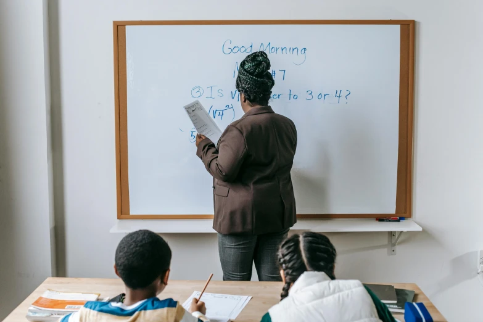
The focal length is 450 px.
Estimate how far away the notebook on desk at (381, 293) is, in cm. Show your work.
Opposite edges: (363, 283), (396, 303)
Physical span across the view ≈ 13.2 cm
Apparent span = √((396 − 363)² + (303 − 283)²) = 39 px
Distance from the camera = focal length × physical span / apparent span = 450 × 13.2 / 39 = 152.3 cm
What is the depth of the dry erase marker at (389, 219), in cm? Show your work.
Opposite edges: (375, 219), (400, 219)
Physical span across the view ≈ 13.8 cm
Apparent span = 400 − 375 = 25 px
Distance from the camera = focal length × physical span / apparent span = 450 × 13.8 / 25 = 248.4 cm
